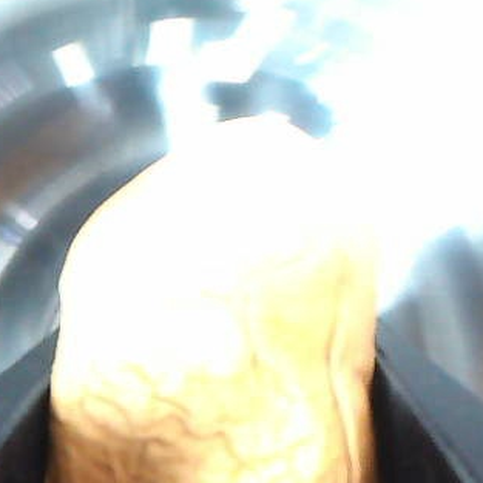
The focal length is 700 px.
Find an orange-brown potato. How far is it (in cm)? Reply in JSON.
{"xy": [212, 366], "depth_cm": 8.2}
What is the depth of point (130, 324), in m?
0.085
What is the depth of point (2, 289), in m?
0.278
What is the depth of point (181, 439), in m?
0.080
